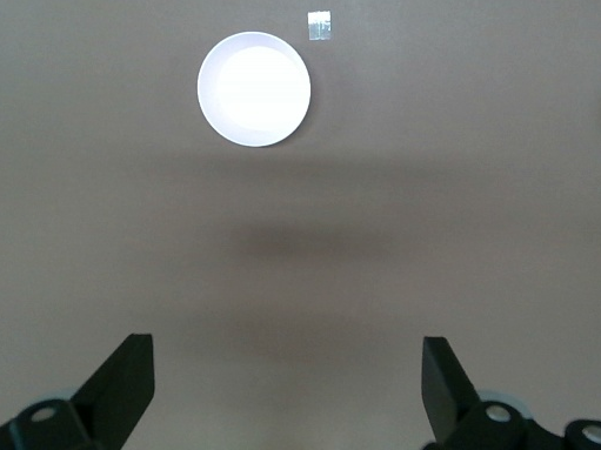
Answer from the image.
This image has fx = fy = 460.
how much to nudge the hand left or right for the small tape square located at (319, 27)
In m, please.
Right: 0.010m.
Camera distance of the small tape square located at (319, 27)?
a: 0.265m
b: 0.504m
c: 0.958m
b
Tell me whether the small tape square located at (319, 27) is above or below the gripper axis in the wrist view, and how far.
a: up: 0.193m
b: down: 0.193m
a
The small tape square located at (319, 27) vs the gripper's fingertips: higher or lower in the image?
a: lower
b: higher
b
